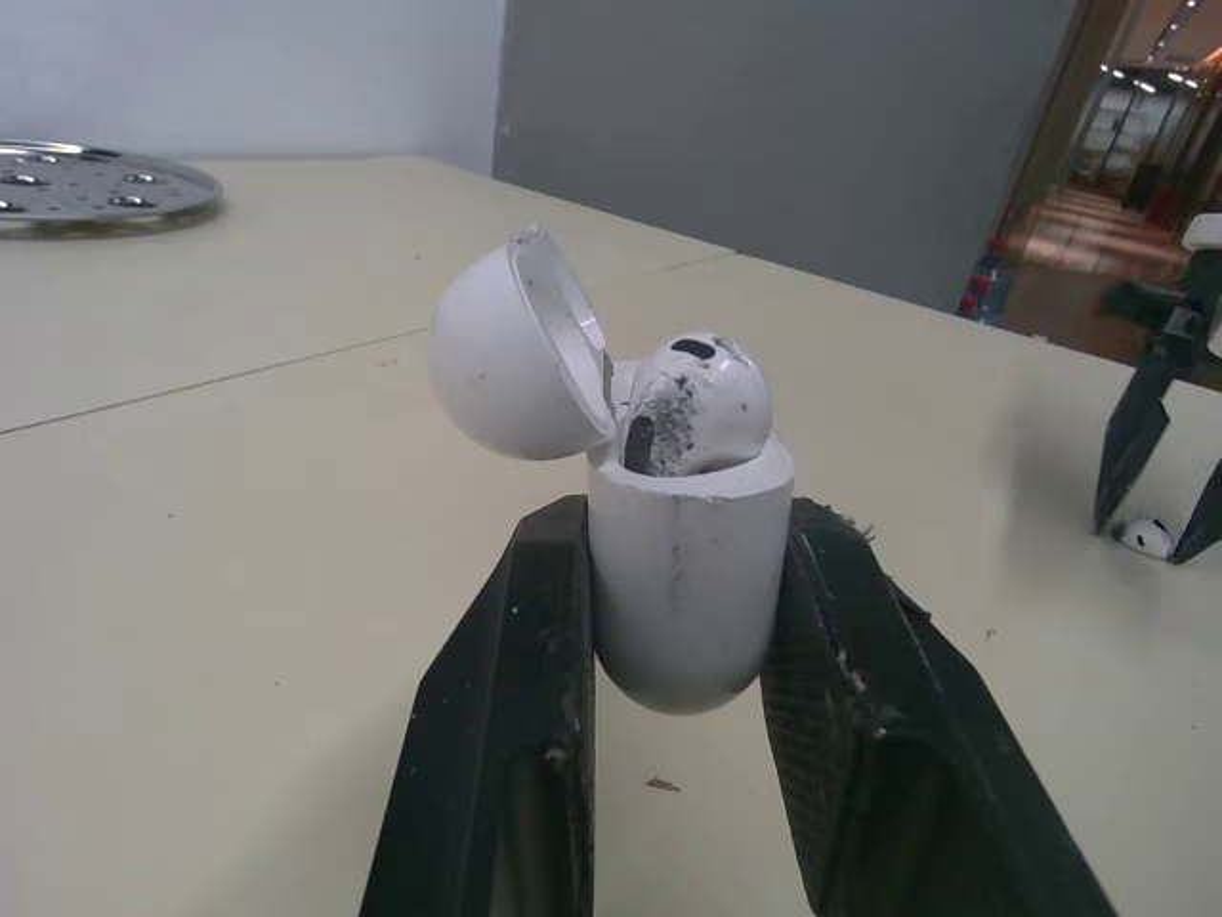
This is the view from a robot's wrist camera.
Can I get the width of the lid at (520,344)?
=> Approximately 1.7 cm.
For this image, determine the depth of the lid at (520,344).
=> Approximately 6.7 cm.
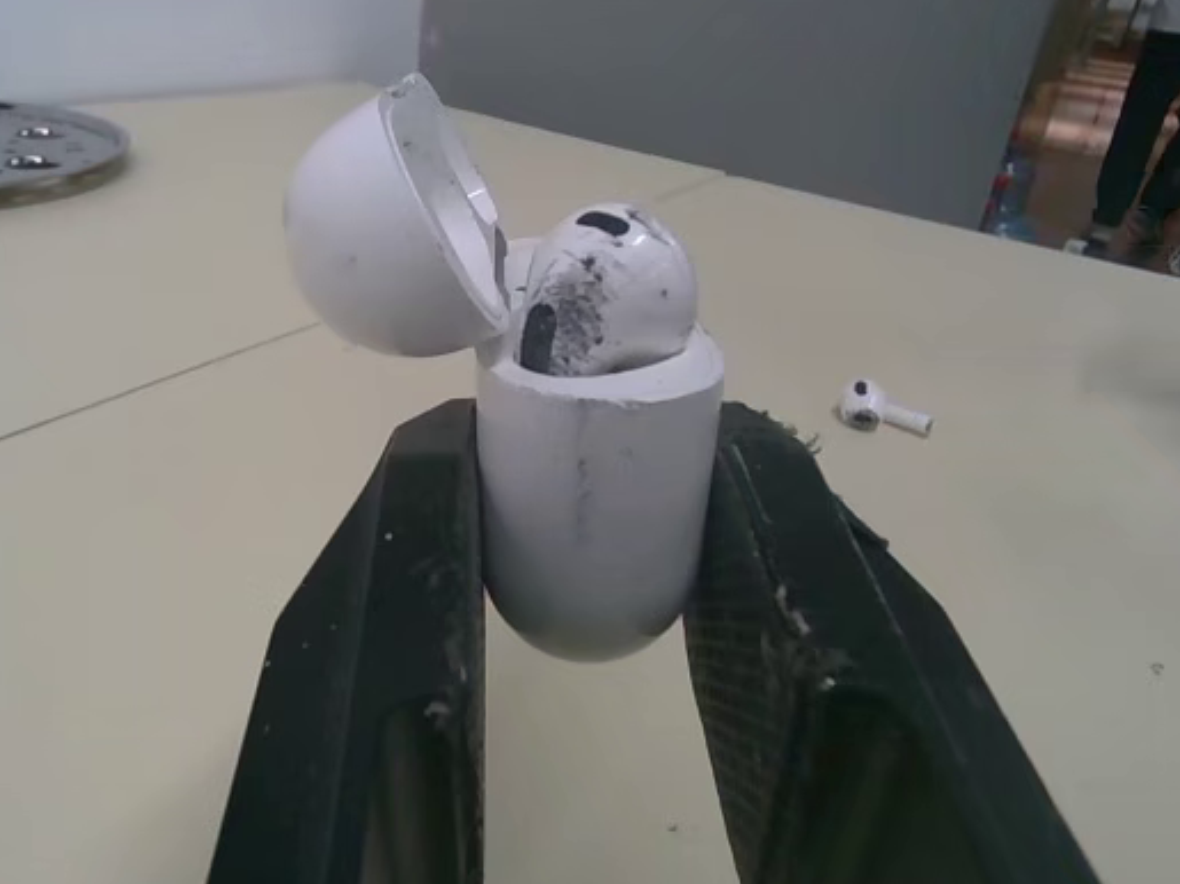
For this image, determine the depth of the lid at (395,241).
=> Approximately 6.8 cm.
